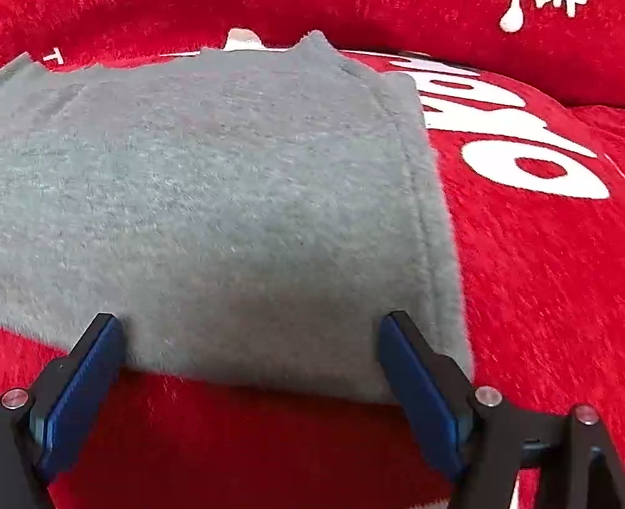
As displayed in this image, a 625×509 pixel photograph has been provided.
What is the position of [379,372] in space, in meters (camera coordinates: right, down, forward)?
(0.022, 0.037, 0.117)

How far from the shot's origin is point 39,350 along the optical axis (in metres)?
0.112

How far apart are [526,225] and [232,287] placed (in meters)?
0.147

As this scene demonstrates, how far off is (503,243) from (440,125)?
11.1cm

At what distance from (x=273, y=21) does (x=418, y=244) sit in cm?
31.3

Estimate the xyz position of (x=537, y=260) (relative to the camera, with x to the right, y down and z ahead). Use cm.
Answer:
(10.7, 0.5, 16.0)

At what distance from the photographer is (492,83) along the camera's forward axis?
0.340m

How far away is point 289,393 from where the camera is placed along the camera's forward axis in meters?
0.116

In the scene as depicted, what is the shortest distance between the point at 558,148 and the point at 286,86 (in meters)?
0.209

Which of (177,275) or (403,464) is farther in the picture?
(177,275)

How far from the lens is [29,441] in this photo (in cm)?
5.7

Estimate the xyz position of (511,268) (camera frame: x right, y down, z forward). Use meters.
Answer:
(0.089, 0.008, 0.156)

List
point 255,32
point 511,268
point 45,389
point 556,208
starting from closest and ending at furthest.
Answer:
point 45,389 → point 511,268 → point 556,208 → point 255,32

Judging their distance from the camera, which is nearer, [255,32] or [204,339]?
[204,339]

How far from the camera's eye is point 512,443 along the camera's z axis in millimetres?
65

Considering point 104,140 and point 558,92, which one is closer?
point 104,140

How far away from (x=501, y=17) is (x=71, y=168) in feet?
1.344

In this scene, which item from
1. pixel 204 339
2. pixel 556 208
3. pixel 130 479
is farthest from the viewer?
pixel 556 208

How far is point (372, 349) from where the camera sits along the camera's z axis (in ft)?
0.394

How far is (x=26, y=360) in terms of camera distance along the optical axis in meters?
0.109

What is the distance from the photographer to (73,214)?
0.141 metres

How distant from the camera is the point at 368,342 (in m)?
0.121

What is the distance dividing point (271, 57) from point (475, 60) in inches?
9.54
